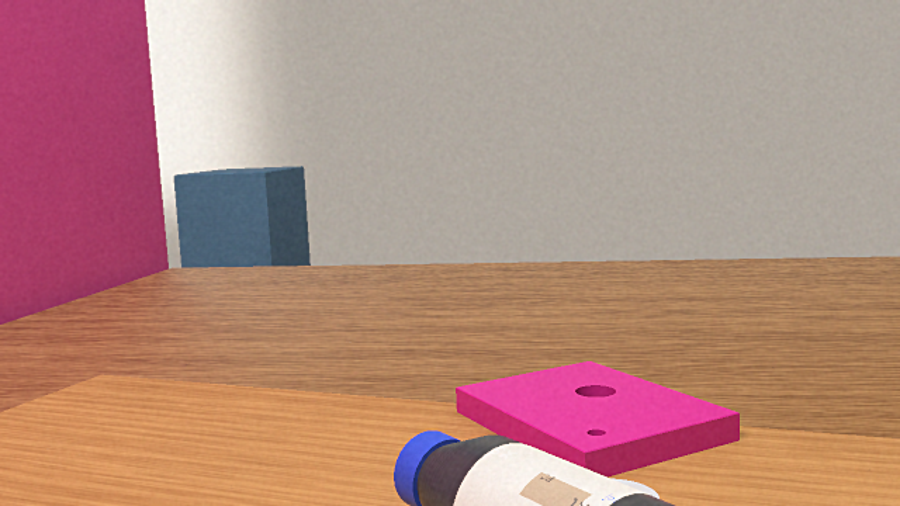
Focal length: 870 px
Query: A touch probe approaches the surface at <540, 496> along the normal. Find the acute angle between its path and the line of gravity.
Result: 33°
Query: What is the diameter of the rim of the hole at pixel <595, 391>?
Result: 0.8 inches
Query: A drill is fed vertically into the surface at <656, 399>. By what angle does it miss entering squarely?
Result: 0°
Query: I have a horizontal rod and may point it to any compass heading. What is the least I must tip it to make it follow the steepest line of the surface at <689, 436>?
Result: 90°
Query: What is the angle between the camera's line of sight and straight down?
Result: 82°
